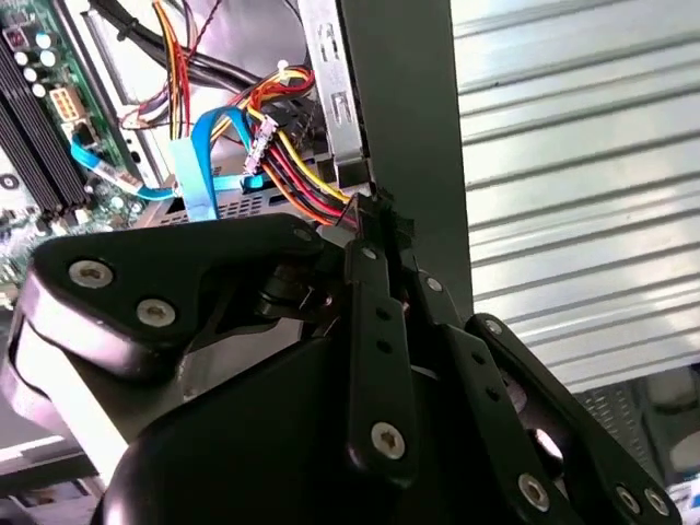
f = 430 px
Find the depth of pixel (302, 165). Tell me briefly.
Pixel (302, 165) sits 16.0 centimeters from the camera.
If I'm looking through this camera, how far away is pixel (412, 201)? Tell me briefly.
Seen from the camera, pixel (412, 201) lies at a depth of 17.8 centimeters.
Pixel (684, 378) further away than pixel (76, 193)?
Yes.
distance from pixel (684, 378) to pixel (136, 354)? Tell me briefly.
The distance from pixel (684, 378) to pixel (136, 354) is 78.2 centimeters.
